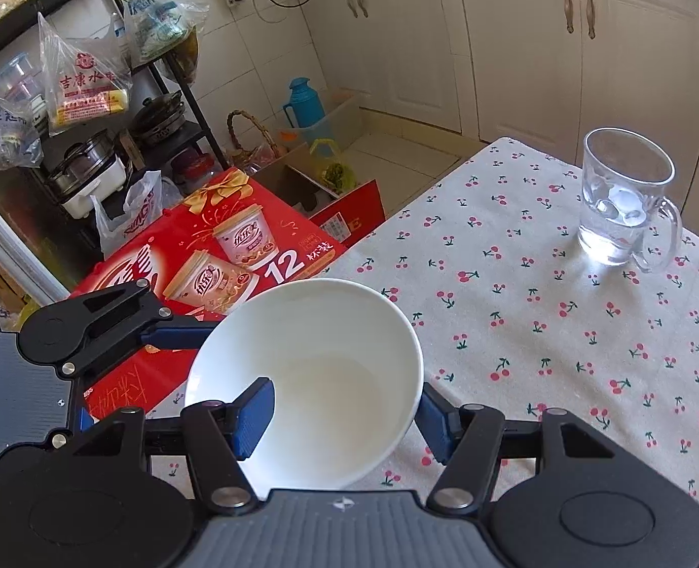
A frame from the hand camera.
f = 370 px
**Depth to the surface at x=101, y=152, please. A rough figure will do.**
94 centimetres.

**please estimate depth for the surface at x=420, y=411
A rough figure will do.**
12 centimetres.

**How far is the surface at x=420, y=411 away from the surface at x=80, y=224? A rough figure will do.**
127 centimetres.

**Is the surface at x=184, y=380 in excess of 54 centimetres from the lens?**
No.

